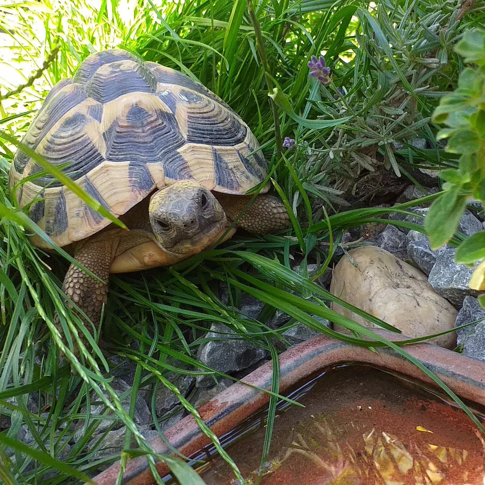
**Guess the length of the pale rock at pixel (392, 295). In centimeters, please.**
6.5 cm

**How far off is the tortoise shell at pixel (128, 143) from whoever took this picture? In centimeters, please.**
37.6 cm

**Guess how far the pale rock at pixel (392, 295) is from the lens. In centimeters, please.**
35.2 cm

